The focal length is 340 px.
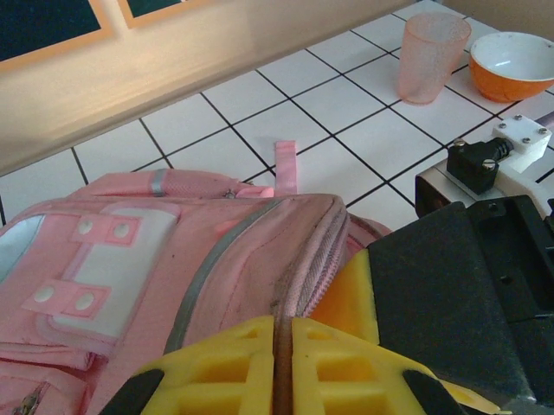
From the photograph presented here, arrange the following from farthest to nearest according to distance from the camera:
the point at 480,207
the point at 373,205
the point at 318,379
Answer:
the point at 373,205, the point at 480,207, the point at 318,379

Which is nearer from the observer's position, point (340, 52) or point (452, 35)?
point (452, 35)

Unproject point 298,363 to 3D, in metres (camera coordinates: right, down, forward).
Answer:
(0.005, 0.031, 0.068)

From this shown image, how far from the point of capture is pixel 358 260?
119 mm

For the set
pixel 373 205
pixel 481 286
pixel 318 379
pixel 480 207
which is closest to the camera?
pixel 318 379

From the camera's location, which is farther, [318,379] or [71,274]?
[71,274]

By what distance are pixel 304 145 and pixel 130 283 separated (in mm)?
278

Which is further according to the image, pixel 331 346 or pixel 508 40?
pixel 508 40

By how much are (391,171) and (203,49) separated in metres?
0.336

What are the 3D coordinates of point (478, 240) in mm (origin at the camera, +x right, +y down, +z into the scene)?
(64, 10, 108)

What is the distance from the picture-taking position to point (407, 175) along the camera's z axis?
407mm

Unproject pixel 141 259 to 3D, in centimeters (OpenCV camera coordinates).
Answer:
(-10.3, 3.9, 26.3)

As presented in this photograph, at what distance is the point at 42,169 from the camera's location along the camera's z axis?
449 mm

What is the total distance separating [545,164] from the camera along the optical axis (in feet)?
1.325

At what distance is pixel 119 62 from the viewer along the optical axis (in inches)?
18.37

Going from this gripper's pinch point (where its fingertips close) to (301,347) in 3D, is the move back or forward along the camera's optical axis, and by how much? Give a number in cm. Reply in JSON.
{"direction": "back", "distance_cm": 2.1}

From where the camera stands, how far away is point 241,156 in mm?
442

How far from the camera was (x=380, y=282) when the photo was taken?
0.110 m

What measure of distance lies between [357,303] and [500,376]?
0.040 metres

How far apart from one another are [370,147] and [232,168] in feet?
0.581

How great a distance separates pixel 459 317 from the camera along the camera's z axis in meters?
0.094

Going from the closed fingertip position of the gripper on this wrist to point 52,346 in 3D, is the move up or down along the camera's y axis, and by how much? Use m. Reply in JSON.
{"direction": "down", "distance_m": 0.061}

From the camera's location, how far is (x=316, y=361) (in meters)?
0.068

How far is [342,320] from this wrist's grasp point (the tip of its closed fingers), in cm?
2.7

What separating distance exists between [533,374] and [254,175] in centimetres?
35.8

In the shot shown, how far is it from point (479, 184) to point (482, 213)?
1.93 inches

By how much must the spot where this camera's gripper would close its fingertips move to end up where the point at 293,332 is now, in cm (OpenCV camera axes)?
(0.3, -0.5, -1.2)
